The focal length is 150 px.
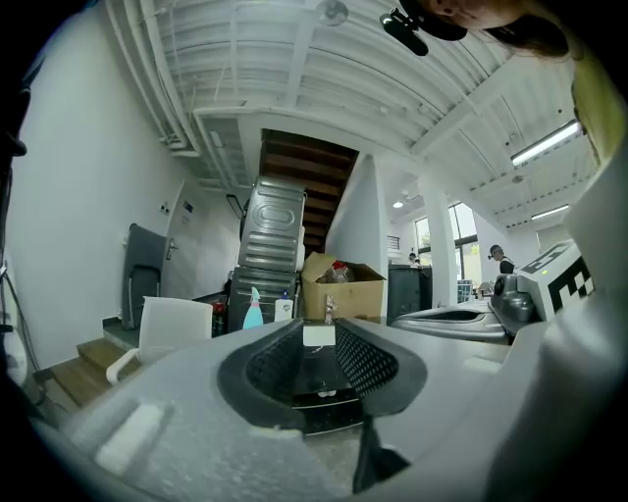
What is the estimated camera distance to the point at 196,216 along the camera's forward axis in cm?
229.1

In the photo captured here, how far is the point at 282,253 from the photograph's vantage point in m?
1.170

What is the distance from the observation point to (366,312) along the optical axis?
0.998 m

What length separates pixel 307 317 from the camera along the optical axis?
41.62 inches

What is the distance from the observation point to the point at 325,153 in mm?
1684

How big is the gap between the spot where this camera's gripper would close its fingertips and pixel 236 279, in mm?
1133

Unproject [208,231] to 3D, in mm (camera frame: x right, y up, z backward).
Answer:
(-2354, 368, -2797)

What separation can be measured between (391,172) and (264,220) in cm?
212.9

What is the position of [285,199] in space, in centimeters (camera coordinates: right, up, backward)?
(-27.8, 43.3, -124.7)

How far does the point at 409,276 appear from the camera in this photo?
5.058 ft

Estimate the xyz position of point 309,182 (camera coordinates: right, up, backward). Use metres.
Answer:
(-0.105, 0.953, -2.030)

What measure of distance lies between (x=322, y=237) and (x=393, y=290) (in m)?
1.700

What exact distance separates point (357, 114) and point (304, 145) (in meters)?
0.727

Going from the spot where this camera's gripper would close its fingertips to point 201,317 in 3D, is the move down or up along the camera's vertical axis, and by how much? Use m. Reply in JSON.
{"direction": "down", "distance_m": 0.366}

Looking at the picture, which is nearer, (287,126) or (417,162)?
(287,126)

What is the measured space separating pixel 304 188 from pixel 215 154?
141.9cm

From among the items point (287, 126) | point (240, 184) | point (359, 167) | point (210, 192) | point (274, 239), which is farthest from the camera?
point (210, 192)

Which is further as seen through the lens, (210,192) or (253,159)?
(210,192)

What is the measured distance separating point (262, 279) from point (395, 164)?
2.076 metres

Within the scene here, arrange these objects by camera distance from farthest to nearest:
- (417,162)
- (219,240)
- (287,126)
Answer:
(219,240), (417,162), (287,126)

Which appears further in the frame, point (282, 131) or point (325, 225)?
point (325, 225)

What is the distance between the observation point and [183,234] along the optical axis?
6.553 feet

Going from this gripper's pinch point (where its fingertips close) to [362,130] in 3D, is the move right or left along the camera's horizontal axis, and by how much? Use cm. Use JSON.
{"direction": "right", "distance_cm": 48.8}

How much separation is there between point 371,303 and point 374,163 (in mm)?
1579

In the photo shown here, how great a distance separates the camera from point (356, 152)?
5.580 feet

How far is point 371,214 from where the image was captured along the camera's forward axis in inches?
62.45

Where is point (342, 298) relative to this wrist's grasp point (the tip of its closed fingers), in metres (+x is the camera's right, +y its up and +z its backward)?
(0.167, -0.283, -0.851)
